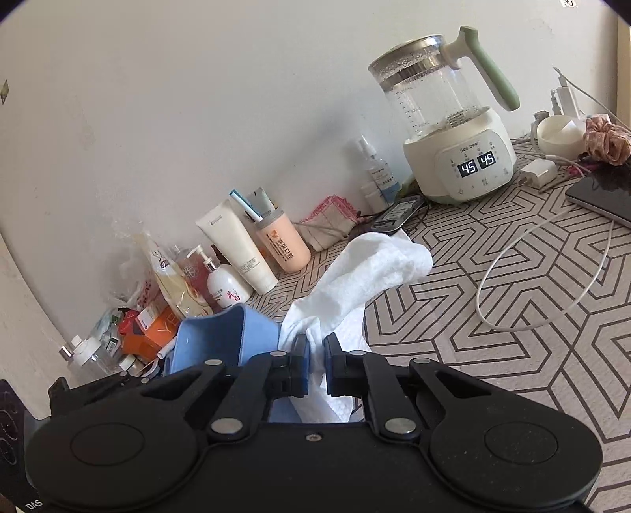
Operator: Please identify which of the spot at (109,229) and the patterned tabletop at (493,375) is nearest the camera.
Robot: The nearer one is the patterned tabletop at (493,375).
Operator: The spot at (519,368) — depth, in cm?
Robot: About 14.4 centimeters.
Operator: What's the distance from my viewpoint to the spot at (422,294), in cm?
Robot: Around 27.1 centimeters.
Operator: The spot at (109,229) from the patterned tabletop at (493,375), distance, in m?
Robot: 0.870 meters
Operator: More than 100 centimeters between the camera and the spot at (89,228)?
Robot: no
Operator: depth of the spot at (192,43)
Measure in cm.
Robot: I'd say 44.4 centimeters.
